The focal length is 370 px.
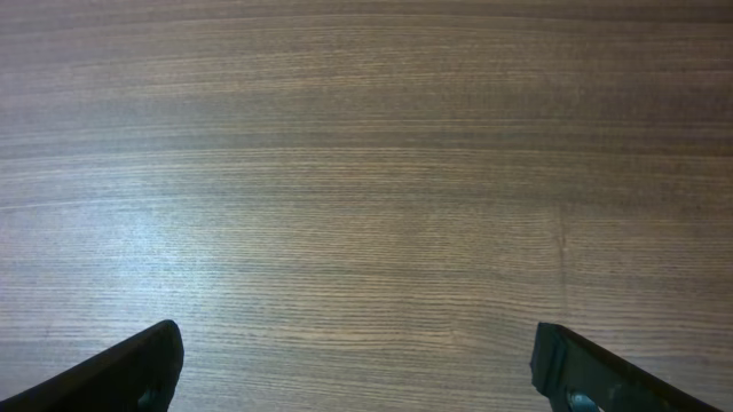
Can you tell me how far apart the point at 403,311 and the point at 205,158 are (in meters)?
0.200

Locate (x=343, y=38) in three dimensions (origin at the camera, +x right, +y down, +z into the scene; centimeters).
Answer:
(-1.8, -14.8, 32.9)

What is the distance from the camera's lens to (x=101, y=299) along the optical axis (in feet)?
0.918

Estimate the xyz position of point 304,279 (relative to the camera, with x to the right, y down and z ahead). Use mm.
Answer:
(-43, 54, 271)

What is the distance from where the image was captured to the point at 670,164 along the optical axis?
0.272 metres

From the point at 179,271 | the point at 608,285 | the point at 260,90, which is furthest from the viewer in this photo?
the point at 260,90

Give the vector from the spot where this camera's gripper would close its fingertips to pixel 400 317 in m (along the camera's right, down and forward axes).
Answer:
(0.026, 0.043, 0.163)

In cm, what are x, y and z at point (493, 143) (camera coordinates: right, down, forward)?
(10.1, -4.8, 28.8)

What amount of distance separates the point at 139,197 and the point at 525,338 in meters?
0.311

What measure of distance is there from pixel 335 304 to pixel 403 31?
0.783 ft

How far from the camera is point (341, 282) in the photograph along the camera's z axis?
268 mm

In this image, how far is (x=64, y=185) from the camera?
12.23 inches

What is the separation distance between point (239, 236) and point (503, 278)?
0.643ft

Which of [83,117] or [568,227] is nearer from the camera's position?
[568,227]

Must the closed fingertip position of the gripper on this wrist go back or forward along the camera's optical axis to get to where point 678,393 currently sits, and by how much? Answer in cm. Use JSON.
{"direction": "back", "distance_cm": 3.3}

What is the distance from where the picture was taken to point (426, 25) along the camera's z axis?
12.78 inches

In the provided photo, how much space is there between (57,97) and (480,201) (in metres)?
0.385

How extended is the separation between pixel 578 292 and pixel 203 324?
0.869 feet

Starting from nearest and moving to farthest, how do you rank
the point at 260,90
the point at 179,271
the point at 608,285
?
1. the point at 608,285
2. the point at 179,271
3. the point at 260,90

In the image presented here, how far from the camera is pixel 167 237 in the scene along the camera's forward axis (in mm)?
289

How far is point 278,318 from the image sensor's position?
26.4 centimetres

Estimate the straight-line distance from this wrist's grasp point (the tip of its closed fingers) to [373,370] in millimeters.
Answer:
173

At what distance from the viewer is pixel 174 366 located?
0.091 meters

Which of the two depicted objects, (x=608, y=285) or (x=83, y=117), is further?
(x=83, y=117)

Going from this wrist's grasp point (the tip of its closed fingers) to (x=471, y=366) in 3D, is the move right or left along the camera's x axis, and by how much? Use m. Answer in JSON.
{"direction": "right", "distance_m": 0.072}

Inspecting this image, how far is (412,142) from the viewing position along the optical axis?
0.294 metres
